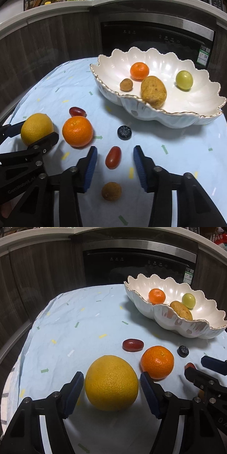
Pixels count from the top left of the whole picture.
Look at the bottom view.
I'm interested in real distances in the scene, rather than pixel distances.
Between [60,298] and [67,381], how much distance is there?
0.292 meters

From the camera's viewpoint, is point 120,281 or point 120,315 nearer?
point 120,315

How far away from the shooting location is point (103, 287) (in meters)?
0.364

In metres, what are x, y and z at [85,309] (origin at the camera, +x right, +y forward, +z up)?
(-0.069, 0.253, 0.077)

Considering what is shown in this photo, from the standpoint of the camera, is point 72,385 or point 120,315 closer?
point 72,385

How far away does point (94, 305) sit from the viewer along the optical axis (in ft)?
0.876

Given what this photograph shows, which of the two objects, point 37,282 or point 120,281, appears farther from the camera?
point 120,281

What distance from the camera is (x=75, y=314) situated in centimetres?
23.6

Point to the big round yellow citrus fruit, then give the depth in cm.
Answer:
(111,382), 8.2 cm

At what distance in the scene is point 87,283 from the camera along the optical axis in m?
0.585

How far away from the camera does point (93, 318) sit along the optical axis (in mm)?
225

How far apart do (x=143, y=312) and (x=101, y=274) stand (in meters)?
0.476

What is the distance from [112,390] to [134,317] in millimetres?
183

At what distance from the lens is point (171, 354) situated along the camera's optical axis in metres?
0.126

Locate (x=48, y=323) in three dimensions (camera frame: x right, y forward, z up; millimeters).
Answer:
(-152, 214, 42)

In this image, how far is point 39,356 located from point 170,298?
0.383m

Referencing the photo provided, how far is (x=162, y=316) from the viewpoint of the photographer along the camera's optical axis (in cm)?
15.1

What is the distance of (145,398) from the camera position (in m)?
0.114
